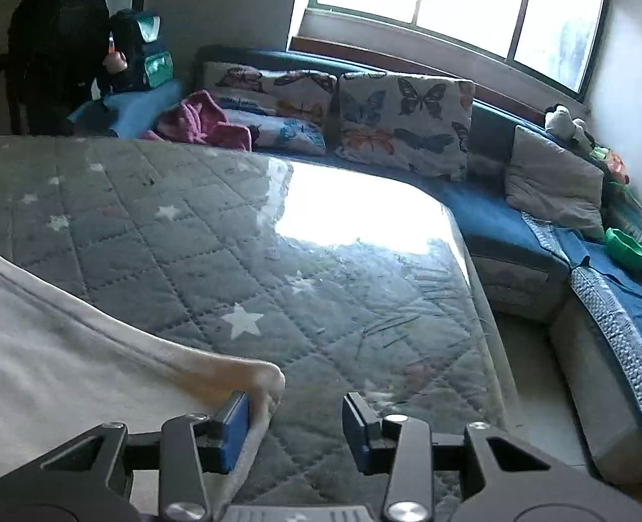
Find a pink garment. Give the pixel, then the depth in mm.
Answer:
[204, 122], 1286 mm

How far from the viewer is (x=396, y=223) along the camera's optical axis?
1.184 ft

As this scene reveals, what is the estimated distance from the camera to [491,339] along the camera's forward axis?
0.823 feet

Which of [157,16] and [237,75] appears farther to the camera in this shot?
[237,75]

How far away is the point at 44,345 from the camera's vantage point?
0.539 ft

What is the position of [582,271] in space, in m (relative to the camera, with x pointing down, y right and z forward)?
(0.005, 0.972, 1.175)

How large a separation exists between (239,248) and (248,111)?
134.8 cm

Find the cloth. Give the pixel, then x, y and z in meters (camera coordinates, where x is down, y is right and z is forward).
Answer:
(16, 354), at (0.045, -0.165, 0.153)

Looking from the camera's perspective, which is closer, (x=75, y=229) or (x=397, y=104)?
(x=75, y=229)

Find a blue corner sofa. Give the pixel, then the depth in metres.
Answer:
(475, 196), 1.490 metres

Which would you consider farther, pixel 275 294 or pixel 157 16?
pixel 157 16

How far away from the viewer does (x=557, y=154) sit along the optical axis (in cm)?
154.1

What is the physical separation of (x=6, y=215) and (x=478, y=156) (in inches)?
70.67

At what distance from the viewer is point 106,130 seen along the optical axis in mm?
1012

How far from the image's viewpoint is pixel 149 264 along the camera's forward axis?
24.4cm

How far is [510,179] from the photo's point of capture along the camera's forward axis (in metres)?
1.616

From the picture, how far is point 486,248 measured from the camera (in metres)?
1.210

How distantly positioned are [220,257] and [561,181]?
182.8 centimetres

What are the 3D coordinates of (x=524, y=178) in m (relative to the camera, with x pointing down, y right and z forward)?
(-0.416, 0.964, 1.601)

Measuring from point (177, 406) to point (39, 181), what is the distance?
1.085 feet

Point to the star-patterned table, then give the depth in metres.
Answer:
[245,262], 0.266 metres
